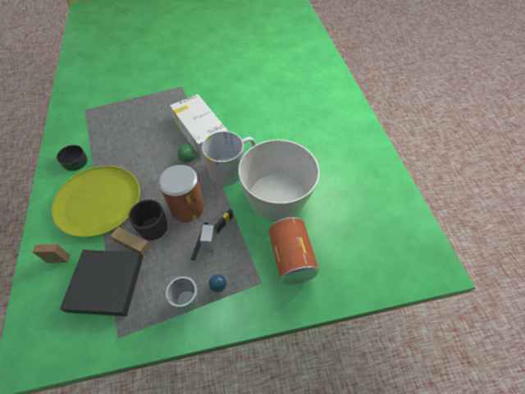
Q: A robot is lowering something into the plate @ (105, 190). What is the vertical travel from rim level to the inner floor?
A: 0.5 inches
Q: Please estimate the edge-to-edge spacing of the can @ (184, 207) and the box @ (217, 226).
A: 2.0 inches
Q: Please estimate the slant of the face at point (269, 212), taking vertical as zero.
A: 11°
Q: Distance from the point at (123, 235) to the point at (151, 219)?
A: 2.7 inches
